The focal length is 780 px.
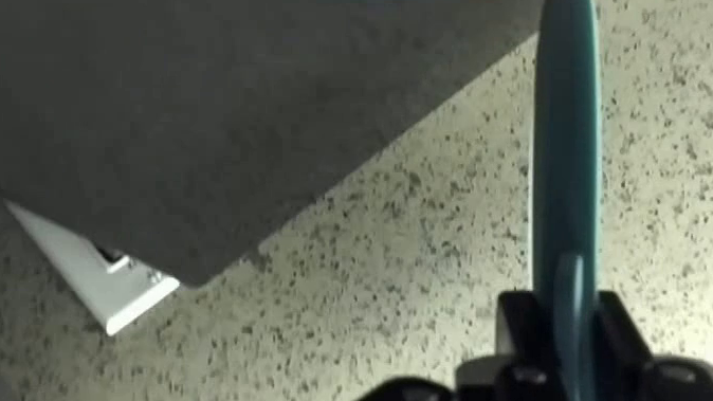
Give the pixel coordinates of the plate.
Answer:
[566, 127]

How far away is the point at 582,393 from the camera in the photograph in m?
0.141

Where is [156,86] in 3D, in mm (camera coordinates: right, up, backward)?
(-44, 25, -181)

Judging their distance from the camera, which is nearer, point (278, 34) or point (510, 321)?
point (510, 321)

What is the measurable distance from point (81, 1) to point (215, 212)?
15.3 centimetres

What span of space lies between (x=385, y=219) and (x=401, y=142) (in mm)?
44

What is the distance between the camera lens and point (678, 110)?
1.410 feet

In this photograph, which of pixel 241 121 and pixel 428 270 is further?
pixel 428 270

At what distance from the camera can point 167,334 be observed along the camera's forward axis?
37.7 centimetres

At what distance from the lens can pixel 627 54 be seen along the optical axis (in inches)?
17.15

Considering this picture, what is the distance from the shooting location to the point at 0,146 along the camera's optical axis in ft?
0.521

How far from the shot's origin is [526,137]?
1.385ft

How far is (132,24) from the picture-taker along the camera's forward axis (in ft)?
0.508

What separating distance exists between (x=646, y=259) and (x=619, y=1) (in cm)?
14.9

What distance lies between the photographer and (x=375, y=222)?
1.319 feet

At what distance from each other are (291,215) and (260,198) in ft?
0.199

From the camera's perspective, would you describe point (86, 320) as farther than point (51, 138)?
Yes

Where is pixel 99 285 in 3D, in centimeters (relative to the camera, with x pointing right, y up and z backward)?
(-12.0, -4.1, -37.5)
